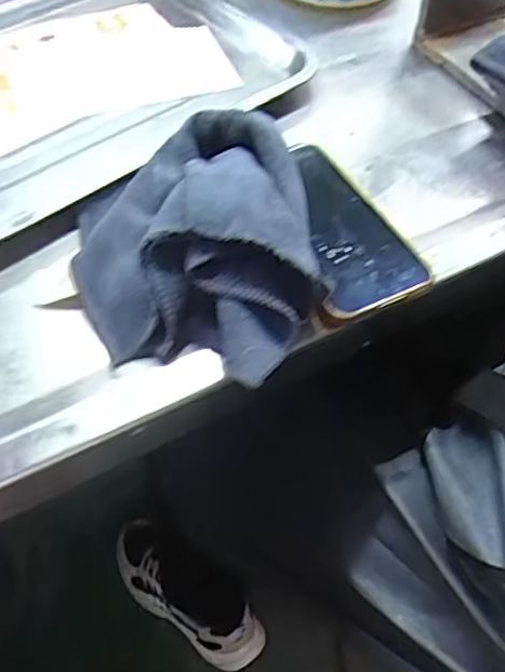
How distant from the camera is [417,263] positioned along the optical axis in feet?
1.381

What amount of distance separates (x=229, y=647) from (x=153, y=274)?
64.8 centimetres

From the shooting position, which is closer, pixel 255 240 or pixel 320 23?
pixel 255 240

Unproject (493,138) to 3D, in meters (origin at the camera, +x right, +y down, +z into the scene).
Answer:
(0.196, -0.159, 0.542)

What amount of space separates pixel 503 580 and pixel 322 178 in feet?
0.963

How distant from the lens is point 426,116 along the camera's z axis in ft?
1.813

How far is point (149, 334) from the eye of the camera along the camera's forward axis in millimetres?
376

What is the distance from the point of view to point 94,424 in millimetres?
353

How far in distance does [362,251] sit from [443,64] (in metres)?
0.279

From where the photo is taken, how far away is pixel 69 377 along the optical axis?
14.71 inches

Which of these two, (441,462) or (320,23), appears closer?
(441,462)

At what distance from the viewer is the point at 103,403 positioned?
0.361 m

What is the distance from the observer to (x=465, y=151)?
0.527m

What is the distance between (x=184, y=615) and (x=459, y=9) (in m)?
0.765

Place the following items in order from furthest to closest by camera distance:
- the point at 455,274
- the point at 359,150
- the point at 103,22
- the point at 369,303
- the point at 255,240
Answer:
the point at 103,22 > the point at 359,150 > the point at 455,274 > the point at 369,303 > the point at 255,240

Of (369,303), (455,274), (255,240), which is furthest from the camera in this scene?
(455,274)

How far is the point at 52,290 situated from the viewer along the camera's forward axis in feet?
1.352

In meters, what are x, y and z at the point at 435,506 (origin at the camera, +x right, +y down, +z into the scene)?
(0.124, 0.116, 0.432)

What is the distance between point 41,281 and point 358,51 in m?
0.379

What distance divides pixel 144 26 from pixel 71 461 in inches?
19.08

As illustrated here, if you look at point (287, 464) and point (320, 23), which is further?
point (320, 23)

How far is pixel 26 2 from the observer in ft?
2.057

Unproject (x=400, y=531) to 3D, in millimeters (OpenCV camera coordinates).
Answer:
(104, 137, 444)
